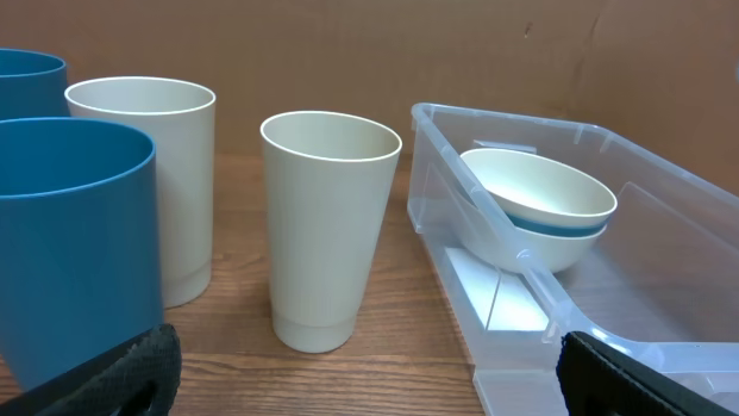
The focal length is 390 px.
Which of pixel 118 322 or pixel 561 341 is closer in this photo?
pixel 561 341

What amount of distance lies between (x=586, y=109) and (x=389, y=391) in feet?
1.811

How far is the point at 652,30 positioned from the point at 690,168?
0.928ft

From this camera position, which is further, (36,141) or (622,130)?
(622,130)

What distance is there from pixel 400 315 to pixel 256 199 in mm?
249

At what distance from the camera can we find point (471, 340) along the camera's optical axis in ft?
1.042

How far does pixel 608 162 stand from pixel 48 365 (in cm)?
57.2

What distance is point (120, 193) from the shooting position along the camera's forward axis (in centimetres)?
17.7

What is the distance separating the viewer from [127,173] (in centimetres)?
17.8

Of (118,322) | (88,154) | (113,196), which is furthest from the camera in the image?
(88,154)

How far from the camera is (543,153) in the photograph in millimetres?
516

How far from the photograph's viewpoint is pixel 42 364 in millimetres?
194

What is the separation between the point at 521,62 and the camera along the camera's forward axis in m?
0.565

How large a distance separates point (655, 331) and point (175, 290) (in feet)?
1.454

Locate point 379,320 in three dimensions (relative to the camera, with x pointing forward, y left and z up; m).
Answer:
(0.340, -0.008, -0.098)

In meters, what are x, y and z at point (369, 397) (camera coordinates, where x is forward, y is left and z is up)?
(0.273, 0.000, -0.134)

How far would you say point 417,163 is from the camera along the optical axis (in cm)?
45.8

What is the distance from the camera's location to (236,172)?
1.811 ft

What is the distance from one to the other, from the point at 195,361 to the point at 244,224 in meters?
0.187

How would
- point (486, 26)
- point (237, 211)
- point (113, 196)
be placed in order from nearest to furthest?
1. point (113, 196)
2. point (237, 211)
3. point (486, 26)

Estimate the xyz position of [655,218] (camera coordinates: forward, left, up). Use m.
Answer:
(0.423, -0.318, -0.012)

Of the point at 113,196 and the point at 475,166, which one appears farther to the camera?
the point at 475,166

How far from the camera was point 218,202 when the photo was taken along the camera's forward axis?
47.5 cm
